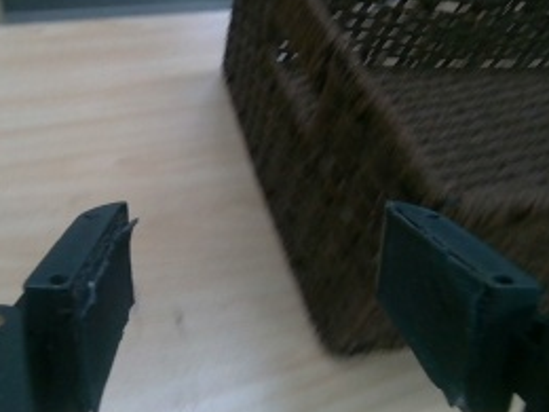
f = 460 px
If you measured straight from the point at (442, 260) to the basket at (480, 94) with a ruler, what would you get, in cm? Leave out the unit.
36.2
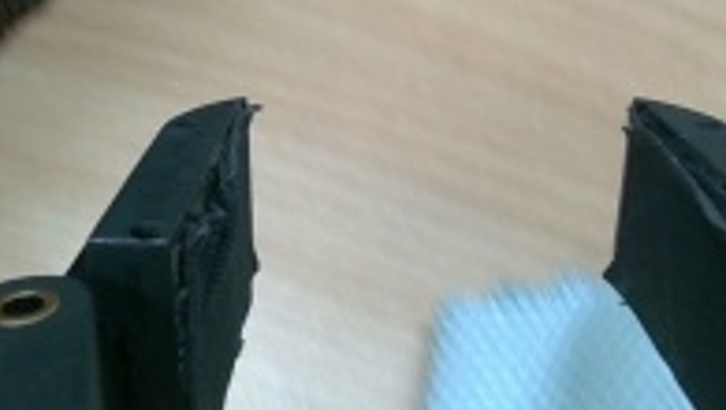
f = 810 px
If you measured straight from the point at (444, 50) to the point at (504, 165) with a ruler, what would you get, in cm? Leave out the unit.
4.1
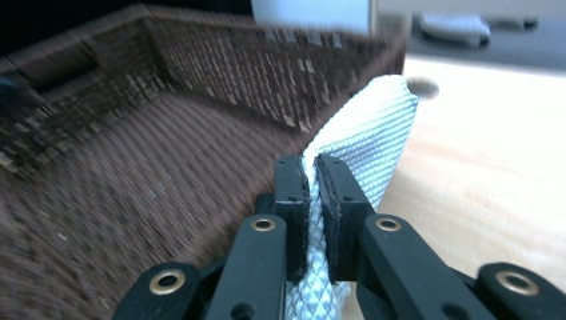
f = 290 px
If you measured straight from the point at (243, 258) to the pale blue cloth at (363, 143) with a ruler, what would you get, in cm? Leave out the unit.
10.2
